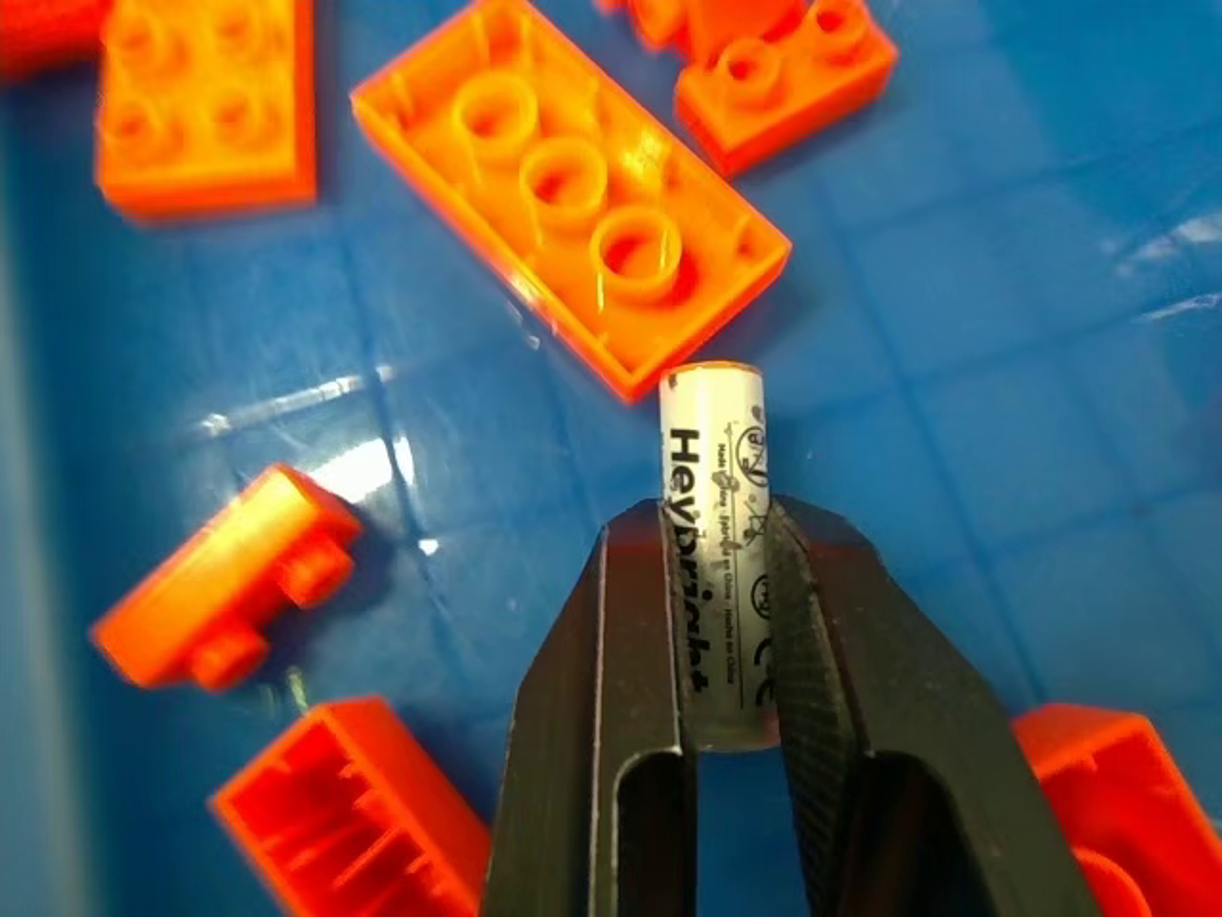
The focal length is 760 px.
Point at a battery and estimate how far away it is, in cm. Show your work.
Position in the image: (718, 514)
Edge pixels: (712, 363), (725, 749)
Span in the image = √((725 − 712)² + (749 − 363)²) = 386 px
Physical span ≈ 4.8 cm
Distance from the camera = focal length × physical span ÷ span in the image = 760 × 4.8 ÷ 386 = 9.5 cm
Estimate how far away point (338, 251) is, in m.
0.122
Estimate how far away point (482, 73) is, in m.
0.117
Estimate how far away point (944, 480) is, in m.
0.113
